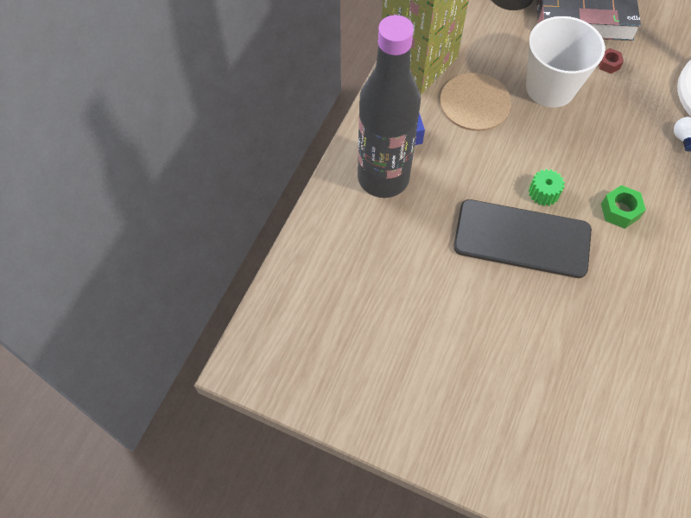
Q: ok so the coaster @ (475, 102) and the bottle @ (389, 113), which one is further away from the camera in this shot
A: the coaster
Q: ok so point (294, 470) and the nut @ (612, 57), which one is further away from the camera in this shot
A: point (294, 470)
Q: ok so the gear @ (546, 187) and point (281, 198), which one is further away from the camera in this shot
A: point (281, 198)
